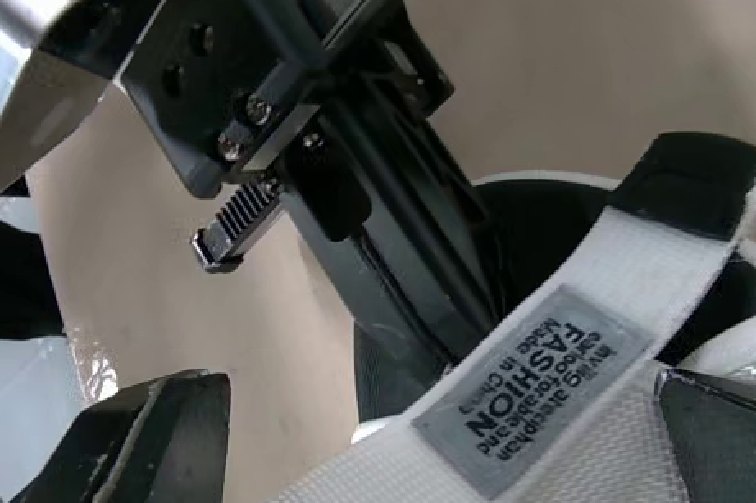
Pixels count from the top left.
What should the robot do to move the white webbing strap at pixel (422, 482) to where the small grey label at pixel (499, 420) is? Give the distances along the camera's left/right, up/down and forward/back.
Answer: right 0.012 meters, then up 0.008 meters, then forward 0.004 meters
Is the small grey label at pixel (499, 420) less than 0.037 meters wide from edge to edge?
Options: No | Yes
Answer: Yes
